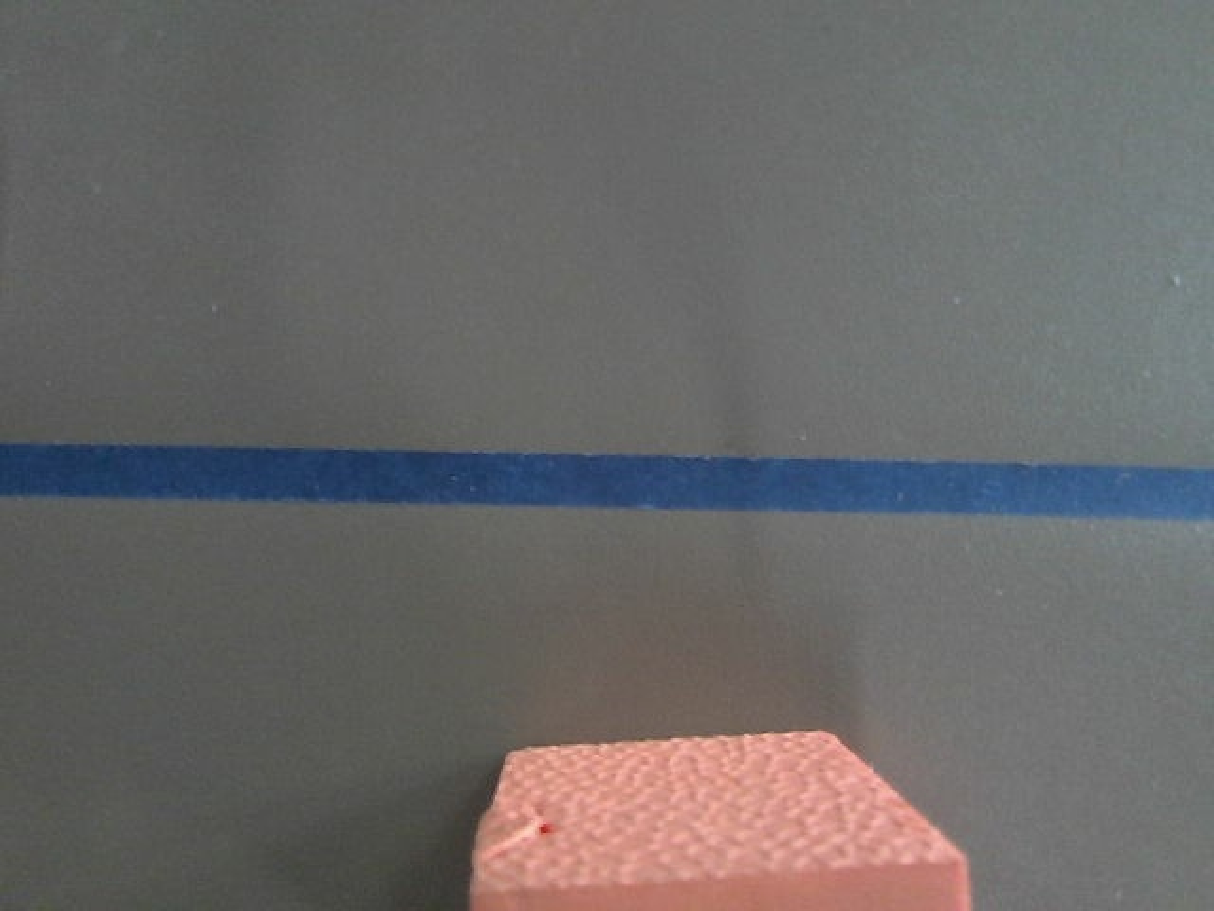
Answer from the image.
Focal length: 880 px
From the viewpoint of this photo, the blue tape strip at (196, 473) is 0.164 m away.
